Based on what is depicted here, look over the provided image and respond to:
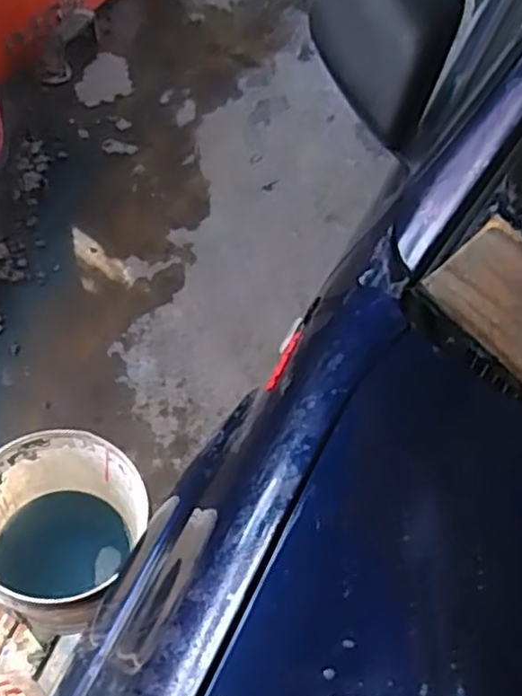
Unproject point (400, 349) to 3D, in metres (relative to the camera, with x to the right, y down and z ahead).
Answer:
(0.142, 0.008, 0.766)

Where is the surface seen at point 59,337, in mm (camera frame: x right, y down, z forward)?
(-720, -34, 2403)

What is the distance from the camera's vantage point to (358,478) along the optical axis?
2.225 feet

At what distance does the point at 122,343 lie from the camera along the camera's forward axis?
241.1 cm

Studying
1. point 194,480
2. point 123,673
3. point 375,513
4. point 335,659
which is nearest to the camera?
point 335,659

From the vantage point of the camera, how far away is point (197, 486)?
93.7cm

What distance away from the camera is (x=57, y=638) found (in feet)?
4.168

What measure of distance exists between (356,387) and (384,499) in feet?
0.425

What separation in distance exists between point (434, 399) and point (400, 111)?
408 mm

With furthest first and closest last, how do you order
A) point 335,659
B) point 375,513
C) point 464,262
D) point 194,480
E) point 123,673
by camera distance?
1. point 194,480
2. point 464,262
3. point 123,673
4. point 375,513
5. point 335,659

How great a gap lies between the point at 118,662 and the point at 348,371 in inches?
16.56

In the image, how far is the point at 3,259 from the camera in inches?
100.76

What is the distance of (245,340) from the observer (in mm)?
2534

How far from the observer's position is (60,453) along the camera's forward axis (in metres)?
1.215

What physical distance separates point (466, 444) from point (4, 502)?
891 mm

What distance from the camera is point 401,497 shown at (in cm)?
66.8

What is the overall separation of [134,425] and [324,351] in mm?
1510

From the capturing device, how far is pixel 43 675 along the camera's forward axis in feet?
3.988

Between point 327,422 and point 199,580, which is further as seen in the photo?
point 327,422

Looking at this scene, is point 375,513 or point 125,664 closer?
point 375,513

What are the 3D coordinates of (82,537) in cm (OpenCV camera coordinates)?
(-35.2, 37.5, 128.5)

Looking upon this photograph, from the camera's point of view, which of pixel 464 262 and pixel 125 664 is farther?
pixel 464 262

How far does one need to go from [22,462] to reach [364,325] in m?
0.711
